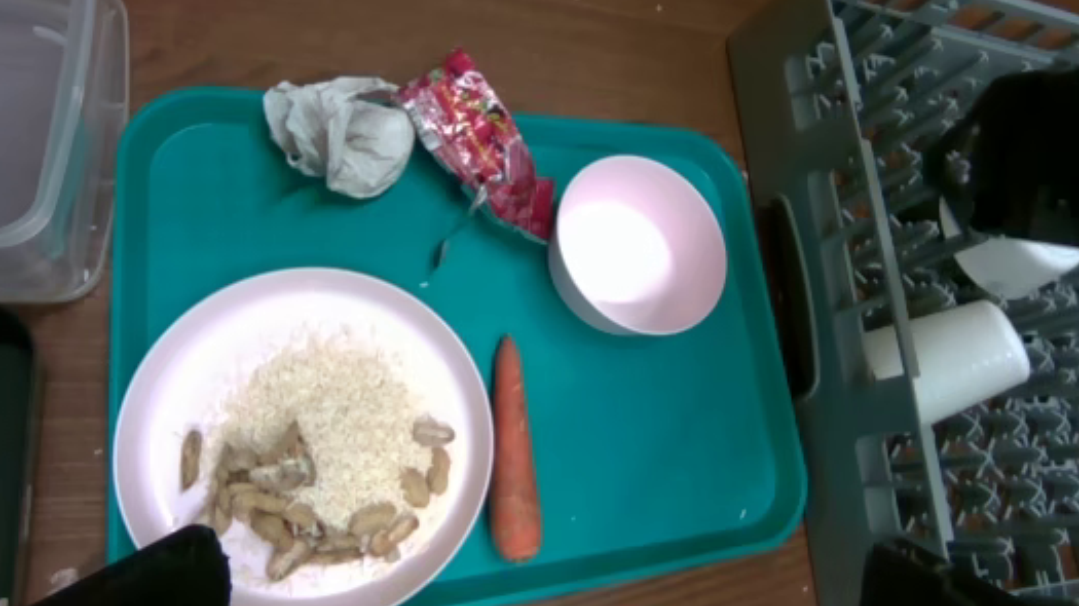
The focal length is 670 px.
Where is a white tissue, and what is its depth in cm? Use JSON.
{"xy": [346, 136], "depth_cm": 37.2}
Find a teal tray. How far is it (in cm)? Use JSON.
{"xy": [671, 469], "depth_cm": 44.0}
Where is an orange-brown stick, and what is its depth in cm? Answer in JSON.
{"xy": [514, 498], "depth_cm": 37.2}
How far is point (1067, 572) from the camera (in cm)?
53.2
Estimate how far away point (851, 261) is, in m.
0.46
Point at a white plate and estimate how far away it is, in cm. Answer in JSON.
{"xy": [278, 305], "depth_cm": 36.2}
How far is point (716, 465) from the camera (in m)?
0.45
